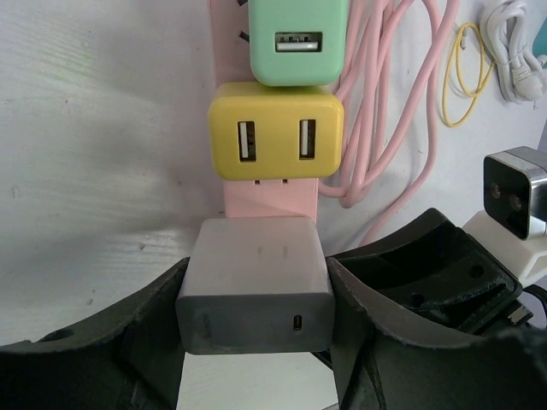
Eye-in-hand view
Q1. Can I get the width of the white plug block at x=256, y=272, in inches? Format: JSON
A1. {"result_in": 2.0}

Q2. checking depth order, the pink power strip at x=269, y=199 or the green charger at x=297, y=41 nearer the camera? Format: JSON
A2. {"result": "green charger"}

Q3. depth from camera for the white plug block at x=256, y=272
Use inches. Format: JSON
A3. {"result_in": 4.7}

